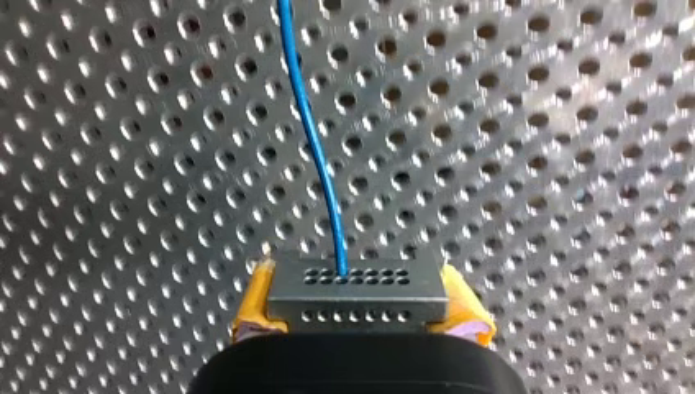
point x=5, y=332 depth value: 29cm
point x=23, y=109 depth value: 23cm
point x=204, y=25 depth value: 21cm
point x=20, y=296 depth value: 28cm
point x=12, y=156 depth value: 24cm
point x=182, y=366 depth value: 29cm
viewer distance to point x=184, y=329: 28cm
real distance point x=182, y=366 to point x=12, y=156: 14cm
